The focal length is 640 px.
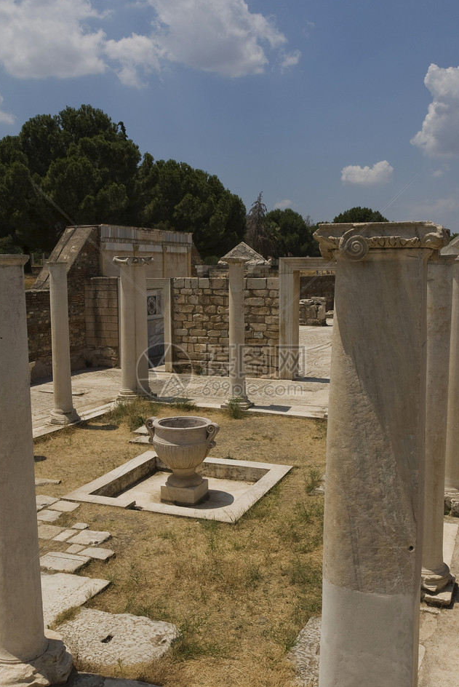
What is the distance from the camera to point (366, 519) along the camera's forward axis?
2.91 metres

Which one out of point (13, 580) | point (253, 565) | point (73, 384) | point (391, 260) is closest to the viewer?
point (391, 260)

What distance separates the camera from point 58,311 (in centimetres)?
1138

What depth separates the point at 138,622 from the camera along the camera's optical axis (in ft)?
15.9

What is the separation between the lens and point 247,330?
1694 cm

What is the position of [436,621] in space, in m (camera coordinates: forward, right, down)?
(4.87, 1.59, 2.15)

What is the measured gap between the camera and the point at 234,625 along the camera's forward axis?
487cm

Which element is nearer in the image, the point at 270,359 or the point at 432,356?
the point at 432,356

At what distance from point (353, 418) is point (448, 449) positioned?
435cm

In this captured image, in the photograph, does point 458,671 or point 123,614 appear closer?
point 458,671

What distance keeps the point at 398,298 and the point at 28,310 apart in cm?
1403

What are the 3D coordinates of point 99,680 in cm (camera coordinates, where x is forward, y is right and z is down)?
(411, -86, 222)

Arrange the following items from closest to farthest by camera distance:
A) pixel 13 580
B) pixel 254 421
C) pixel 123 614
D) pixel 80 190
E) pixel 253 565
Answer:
1. pixel 13 580
2. pixel 123 614
3. pixel 253 565
4. pixel 254 421
5. pixel 80 190

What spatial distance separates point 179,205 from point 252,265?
21.5 metres

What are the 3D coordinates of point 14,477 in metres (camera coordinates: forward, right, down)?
(4.03, -1.37, 0.86)

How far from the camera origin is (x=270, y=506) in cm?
747

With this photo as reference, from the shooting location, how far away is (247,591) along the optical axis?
17.8ft

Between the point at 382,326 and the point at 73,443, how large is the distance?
27.1ft

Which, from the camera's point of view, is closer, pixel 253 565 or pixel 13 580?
pixel 13 580

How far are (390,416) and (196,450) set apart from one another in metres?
5.26

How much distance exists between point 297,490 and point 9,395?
4.92 m

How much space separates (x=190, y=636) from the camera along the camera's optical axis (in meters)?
4.68

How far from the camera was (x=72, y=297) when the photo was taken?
1766 cm
